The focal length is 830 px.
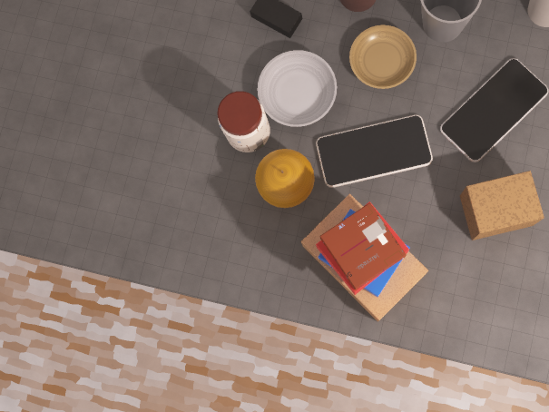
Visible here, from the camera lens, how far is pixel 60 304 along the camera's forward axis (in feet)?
6.315

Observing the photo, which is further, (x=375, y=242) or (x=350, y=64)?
(x=350, y=64)

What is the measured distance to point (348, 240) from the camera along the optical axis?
1017 millimetres

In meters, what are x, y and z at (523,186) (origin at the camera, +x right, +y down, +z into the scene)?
(0.327, -0.026, 1.083)

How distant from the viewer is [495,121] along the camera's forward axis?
116.6cm

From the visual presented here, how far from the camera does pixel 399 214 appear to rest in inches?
45.81

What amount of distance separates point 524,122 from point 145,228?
55.9 cm

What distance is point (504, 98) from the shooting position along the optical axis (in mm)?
1170

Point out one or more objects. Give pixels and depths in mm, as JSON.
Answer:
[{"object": "box", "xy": [362, 246], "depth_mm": 1014}, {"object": "bowl", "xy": [297, 88], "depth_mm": 1205}, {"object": "cup", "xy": [447, 11], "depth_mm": 1205}]

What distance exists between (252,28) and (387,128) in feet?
0.825

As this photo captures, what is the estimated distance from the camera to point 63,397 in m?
1.887

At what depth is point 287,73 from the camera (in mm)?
1209

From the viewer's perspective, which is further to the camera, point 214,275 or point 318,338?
point 318,338

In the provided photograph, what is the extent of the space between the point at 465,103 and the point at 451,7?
0.146m

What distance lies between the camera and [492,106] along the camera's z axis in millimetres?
1170

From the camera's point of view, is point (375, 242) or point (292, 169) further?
point (292, 169)

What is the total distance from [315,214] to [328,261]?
112 mm

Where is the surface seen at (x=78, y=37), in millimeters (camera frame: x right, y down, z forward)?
(-292, -251, 1254)
